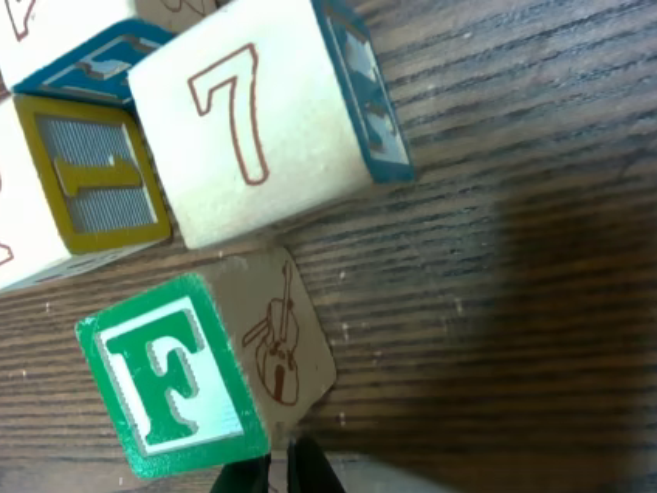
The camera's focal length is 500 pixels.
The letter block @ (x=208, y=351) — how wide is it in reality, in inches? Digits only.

1.2

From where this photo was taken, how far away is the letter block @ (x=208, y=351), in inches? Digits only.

3.0

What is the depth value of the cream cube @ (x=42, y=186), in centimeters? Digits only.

8.5

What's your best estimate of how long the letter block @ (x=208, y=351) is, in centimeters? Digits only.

4.1

